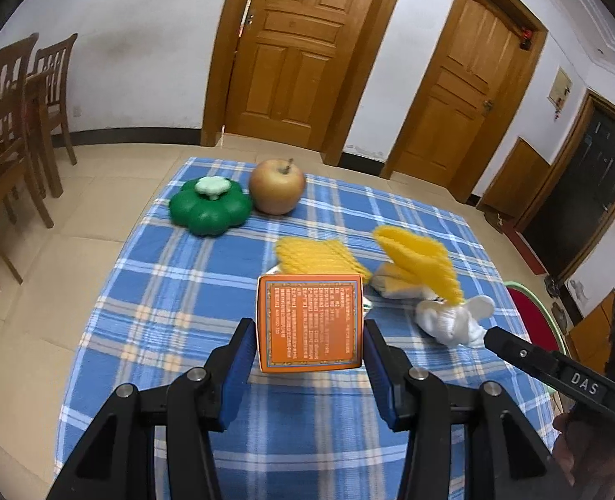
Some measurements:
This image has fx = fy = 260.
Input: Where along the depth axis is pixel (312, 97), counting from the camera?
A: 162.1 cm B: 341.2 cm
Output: A
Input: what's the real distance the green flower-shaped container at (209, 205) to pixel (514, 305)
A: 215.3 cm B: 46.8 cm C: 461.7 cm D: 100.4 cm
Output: B
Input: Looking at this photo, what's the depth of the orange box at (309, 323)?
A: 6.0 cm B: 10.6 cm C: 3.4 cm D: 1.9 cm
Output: B
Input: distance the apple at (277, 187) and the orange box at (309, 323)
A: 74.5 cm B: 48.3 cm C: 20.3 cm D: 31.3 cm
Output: C
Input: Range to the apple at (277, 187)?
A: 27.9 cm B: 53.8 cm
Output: A
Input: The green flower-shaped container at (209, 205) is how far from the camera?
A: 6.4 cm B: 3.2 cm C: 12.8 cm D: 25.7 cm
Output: D
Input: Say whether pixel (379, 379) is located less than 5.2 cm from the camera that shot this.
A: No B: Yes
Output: A
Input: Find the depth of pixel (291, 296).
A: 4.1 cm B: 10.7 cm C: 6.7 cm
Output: B
